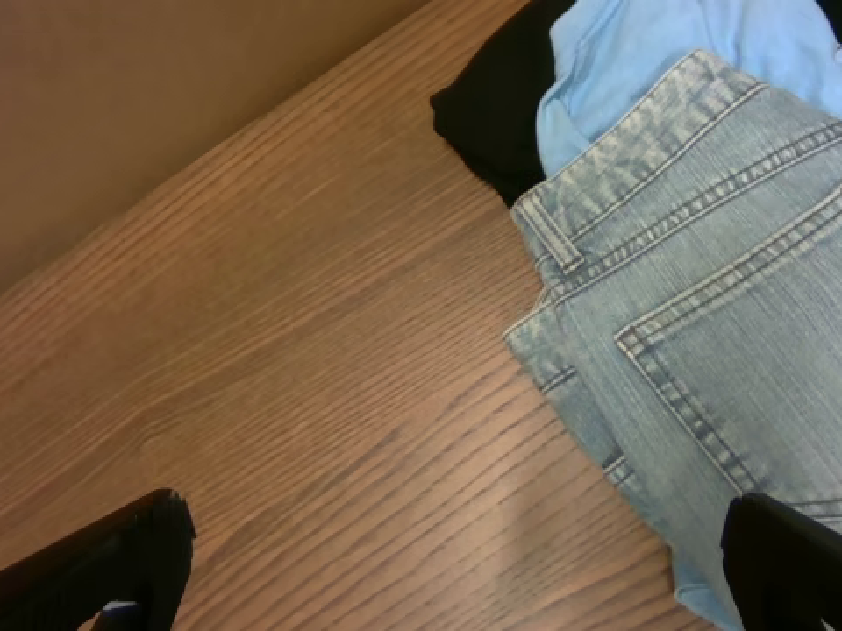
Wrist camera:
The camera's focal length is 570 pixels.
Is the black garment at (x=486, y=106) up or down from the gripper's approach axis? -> In the gripper's frame, pointing straight at the black garment at (x=486, y=106) requires the gripper to move up.
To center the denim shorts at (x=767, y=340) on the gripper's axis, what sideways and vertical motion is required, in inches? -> In the tool frame, pointing the fingers straight at the denim shorts at (x=767, y=340) calls for a shift of 5.5 inches right and 1.8 inches down.
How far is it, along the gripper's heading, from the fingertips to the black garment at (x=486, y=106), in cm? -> The remaining forward travel before the fingers are even with the black garment at (x=486, y=106) is 29.0 centimetres.
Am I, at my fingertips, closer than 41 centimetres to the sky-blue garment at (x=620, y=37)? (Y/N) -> Y
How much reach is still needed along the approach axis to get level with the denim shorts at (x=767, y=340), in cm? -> The fingertips would draw level with the denim shorts at (x=767, y=340) after a forward move of 15.6 centimetres.
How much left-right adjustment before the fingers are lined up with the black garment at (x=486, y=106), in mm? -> In the left-right direction, the black garment at (x=486, y=106) is displaced from the claw by 16 millimetres right.
